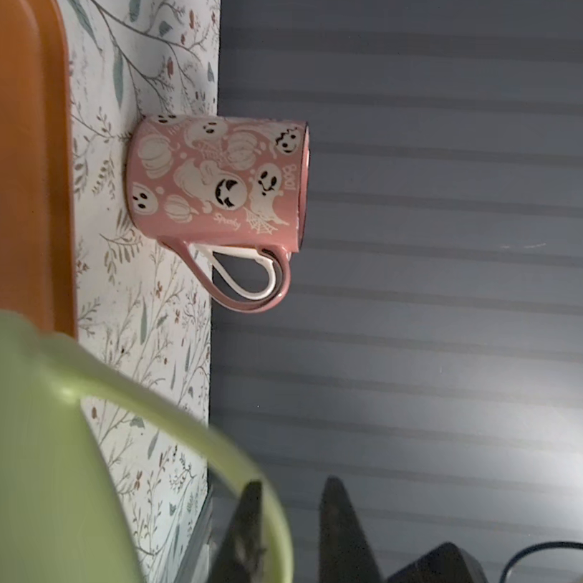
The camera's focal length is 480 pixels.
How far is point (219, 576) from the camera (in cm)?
7.0
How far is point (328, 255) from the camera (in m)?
0.608
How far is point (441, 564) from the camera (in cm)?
18.5
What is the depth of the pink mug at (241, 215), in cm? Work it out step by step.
Actual size: about 11.6 cm
Edges: (129, 208), (304, 219)
Apparent size = sqrt((304 - 129)^2 + (219 - 208)^2) = 175 px
Depth = focal length * actual size / apparent size = 480 * 11.6 / 175 = 31.8 cm
